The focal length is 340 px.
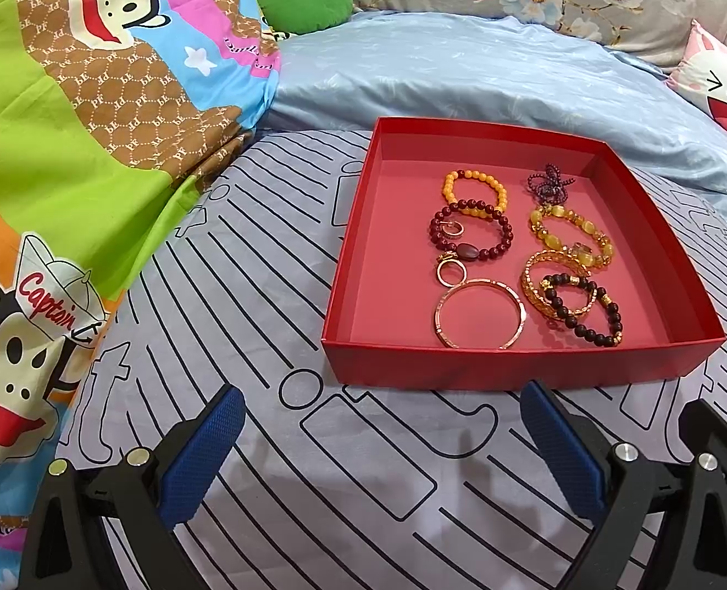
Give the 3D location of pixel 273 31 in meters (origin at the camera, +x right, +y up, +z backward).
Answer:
(-0.270, 0.757, -0.730)

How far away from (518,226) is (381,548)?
0.248 meters

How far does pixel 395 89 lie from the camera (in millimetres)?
403

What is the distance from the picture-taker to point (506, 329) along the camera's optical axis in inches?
7.77

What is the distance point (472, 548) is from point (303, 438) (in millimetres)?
106

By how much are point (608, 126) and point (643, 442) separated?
439 millimetres

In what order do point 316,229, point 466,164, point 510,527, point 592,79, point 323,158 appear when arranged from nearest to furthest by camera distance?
point 510,527, point 316,229, point 466,164, point 323,158, point 592,79

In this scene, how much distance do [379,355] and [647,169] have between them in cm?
53.8

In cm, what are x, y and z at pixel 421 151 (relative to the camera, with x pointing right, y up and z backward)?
(5.6, 14.2, -31.0)

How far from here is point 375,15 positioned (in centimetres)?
83.6

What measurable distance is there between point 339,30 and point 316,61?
41.9cm

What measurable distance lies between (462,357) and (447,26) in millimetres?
1017

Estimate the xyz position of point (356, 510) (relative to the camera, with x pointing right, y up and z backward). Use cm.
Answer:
(-0.4, -10.8, -14.4)

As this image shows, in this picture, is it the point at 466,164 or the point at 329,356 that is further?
the point at 466,164

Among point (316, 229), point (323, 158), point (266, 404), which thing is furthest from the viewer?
point (323, 158)

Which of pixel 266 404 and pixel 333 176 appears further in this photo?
pixel 333 176

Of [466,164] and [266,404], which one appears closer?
[266,404]

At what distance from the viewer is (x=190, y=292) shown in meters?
0.238

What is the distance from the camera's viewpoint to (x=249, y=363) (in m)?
0.199

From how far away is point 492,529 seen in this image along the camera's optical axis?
0.426 feet

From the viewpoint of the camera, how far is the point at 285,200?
0.983ft

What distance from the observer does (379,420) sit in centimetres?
17.3

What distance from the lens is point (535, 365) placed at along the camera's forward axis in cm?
14.2
